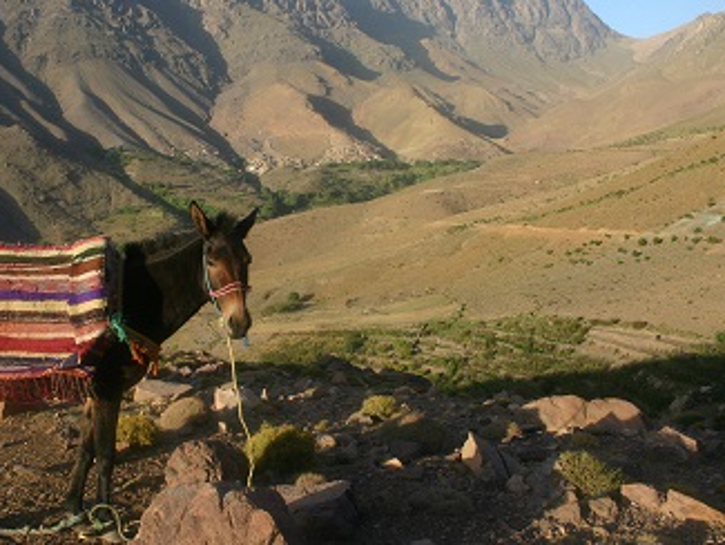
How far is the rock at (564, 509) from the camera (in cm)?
694.5
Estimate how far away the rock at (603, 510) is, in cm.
699.2
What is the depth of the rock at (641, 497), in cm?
725.2
